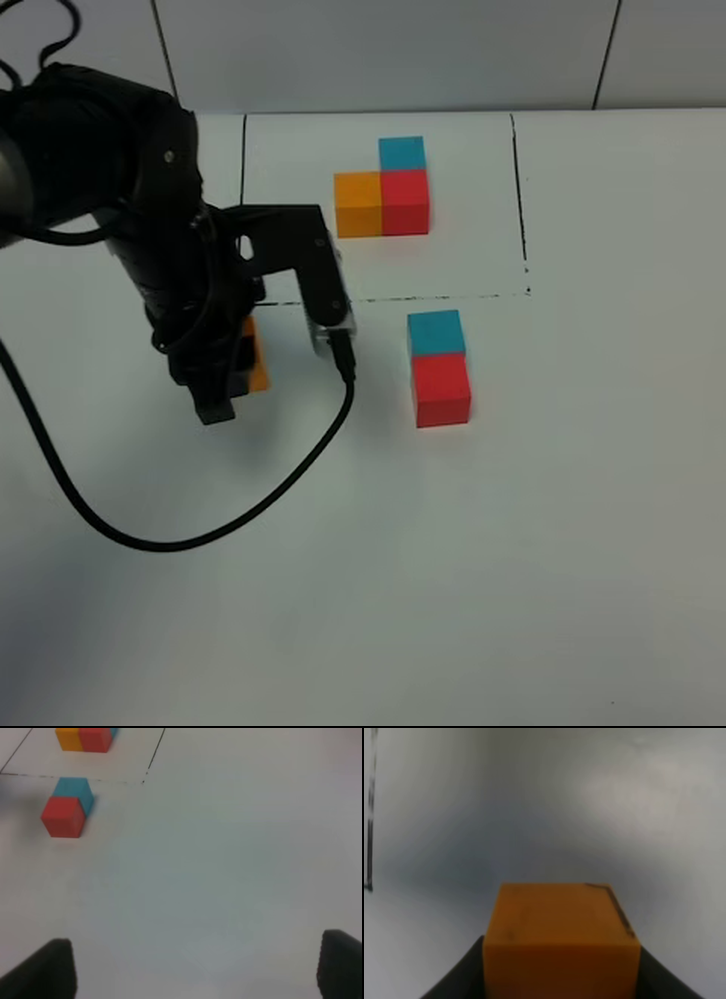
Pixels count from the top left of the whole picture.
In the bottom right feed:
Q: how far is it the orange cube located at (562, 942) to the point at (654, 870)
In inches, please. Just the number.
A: 4.3
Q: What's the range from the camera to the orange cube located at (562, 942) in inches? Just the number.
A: 3.5
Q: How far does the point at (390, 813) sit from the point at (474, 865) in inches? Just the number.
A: 2.0
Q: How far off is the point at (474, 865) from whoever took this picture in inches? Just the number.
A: 7.5
